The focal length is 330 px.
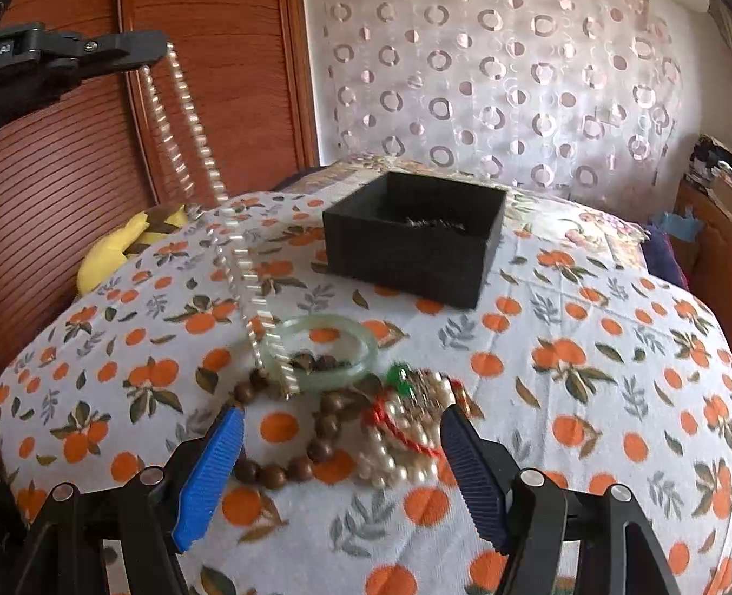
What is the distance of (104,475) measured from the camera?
12.9 centimetres

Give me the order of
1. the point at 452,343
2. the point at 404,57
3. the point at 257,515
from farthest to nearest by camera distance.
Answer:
the point at 404,57
the point at 452,343
the point at 257,515

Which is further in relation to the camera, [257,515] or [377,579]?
[257,515]

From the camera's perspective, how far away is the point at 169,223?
0.569m

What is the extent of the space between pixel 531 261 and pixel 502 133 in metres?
1.863

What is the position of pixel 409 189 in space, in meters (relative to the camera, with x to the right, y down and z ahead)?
(0.045, -0.112, 0.331)

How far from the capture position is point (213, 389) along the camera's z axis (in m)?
0.187

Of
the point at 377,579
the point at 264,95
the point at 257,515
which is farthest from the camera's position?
the point at 264,95

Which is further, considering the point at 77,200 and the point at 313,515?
the point at 77,200

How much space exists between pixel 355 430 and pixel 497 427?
0.254ft

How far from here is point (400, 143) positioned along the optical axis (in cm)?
205.5

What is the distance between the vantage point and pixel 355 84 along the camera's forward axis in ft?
6.268

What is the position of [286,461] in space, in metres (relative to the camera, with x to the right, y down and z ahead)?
(-0.039, 0.082, 0.149)

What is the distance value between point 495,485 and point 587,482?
115mm

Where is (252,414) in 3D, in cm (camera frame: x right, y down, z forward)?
(-6.4, 6.6, 17.2)

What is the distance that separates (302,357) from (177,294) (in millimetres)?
163

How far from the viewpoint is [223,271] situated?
0.967 feet

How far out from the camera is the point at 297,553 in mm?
111

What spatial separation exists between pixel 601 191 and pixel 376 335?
210.9 centimetres

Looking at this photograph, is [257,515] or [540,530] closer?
[540,530]

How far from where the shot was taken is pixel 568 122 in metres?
1.488

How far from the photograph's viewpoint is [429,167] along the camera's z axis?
141.4 cm

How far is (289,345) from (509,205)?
1103mm
